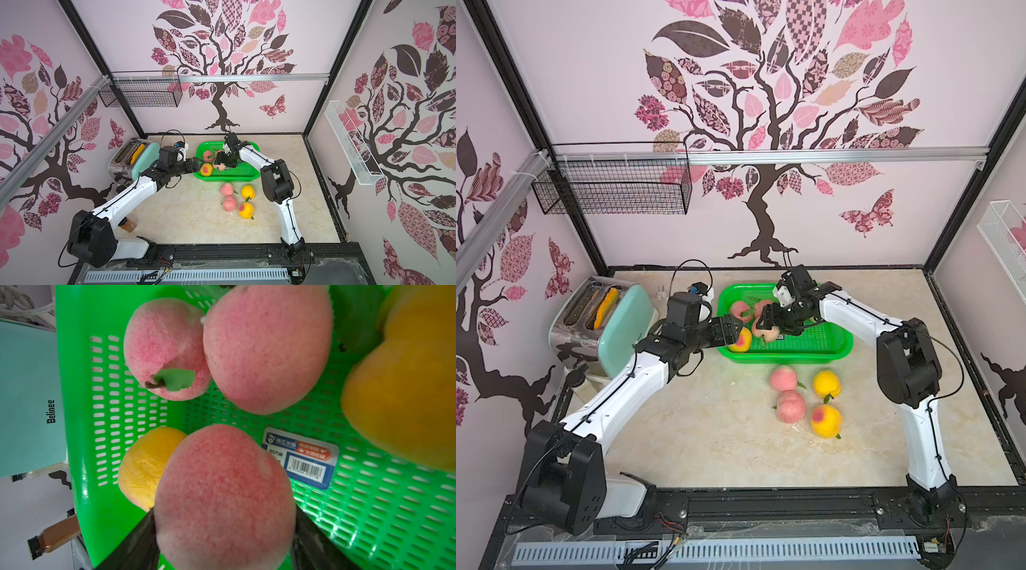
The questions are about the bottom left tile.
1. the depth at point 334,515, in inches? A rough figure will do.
Point 334,515 sits 5 inches from the camera.
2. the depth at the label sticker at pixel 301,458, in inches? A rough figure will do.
The label sticker at pixel 301,458 sits 5 inches from the camera.
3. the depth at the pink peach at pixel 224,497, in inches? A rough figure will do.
The pink peach at pixel 224,497 sits 3 inches from the camera.
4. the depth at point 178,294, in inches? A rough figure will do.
Point 178,294 sits 5 inches from the camera.
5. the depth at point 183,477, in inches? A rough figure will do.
Point 183,477 sits 3 inches from the camera.
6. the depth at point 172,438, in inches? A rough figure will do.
Point 172,438 sits 6 inches from the camera.
